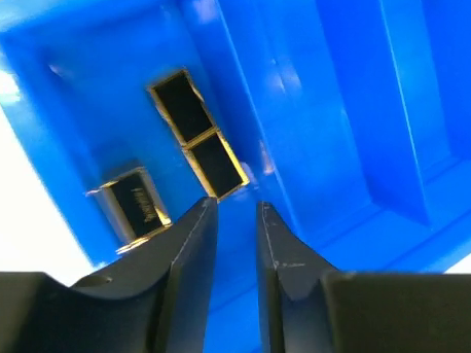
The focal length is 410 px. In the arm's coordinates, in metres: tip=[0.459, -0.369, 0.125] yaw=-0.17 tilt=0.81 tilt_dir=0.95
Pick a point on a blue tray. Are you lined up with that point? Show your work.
Blue tray: pixel (337, 36)
Where the gripper would land, going straight down: (173, 166)
Error right in the picture ≈ 0.097 m
Error up in the picture ≈ 0.075 m
Picture right, in the arm's axes = (cos(yaw), sin(yaw)) = (cos(-0.17), sin(-0.17)) = (0.986, -0.169)
Picture up, in the arm's axes = (-sin(yaw), cos(yaw)) = (0.169, 0.986)
Move = error right · picture right + error up · picture up = 0.097 · (0.986, -0.169) + 0.075 · (0.169, 0.986) = (0.108, 0.058) m
Goal = tip + move = (0.459, -0.369) + (0.108, 0.058) = (0.567, -0.311) m
Length of the move = √(0.108² + 0.058²) = 0.123 m
Lined up (within 0.02 m)? 0.123 ≥ 0.02, so no
